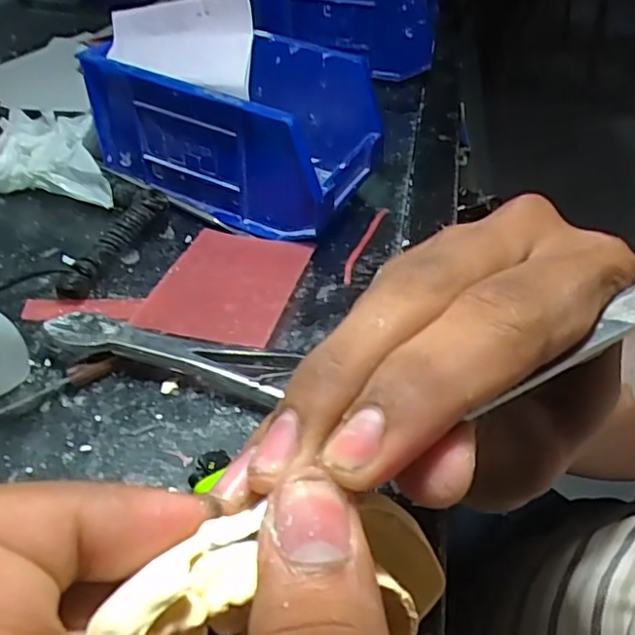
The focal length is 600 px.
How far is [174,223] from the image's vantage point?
38.9cm

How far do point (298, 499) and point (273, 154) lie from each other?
0.267m

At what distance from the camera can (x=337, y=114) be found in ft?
1.360

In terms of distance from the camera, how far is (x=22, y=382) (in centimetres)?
29.9

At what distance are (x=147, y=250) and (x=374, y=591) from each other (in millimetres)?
302

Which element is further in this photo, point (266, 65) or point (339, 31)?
point (339, 31)

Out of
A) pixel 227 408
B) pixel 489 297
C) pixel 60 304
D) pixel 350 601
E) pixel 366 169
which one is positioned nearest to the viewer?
pixel 350 601

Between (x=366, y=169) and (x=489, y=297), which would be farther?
(x=366, y=169)

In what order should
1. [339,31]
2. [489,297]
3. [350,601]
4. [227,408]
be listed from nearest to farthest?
[350,601], [489,297], [227,408], [339,31]

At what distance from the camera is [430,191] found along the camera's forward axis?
43.8 centimetres

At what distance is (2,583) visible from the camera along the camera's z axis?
86 mm

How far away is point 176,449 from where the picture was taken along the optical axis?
277 mm

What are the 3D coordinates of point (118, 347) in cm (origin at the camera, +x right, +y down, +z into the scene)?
(-9.6, 1.4, 29.2)

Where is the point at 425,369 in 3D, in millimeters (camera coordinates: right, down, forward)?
(21, 10, 117)

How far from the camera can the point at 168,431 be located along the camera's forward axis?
0.283 meters

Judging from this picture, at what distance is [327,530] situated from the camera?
10.9cm

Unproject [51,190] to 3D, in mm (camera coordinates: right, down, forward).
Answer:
(-173, -82, 392)

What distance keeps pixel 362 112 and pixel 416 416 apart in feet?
1.086

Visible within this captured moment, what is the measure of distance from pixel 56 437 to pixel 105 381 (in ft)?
0.118

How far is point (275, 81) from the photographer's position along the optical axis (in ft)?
1.359

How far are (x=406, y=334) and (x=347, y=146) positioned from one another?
0.318 meters

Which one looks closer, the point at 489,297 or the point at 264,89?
the point at 489,297

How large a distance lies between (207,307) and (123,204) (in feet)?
0.386
